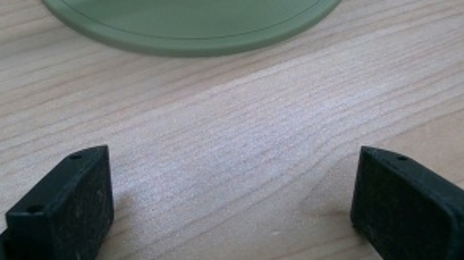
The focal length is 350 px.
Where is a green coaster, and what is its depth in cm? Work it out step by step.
Pixel: (154, 8)
Opposite edges: (48, 7), (334, 7)
Size in the image = 334 - 48 = 286 px
Real size ≈ 12.1 cm
Depth = focal length * real size / size in the image = 350 * 12.1 / 286 = 14.8 cm
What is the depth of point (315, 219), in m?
0.10
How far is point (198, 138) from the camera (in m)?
0.12
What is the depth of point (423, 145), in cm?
11.5
